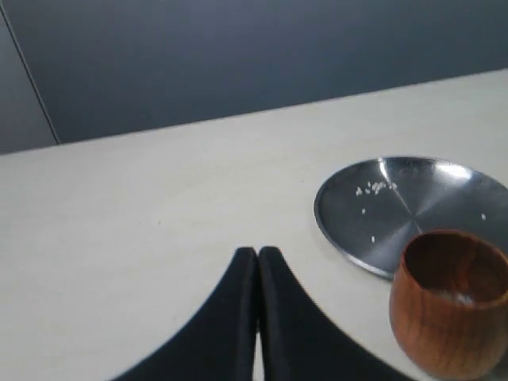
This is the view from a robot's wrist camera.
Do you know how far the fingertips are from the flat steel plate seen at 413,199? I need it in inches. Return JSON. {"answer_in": 14.1}
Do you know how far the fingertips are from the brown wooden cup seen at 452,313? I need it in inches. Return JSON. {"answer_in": 6.4}
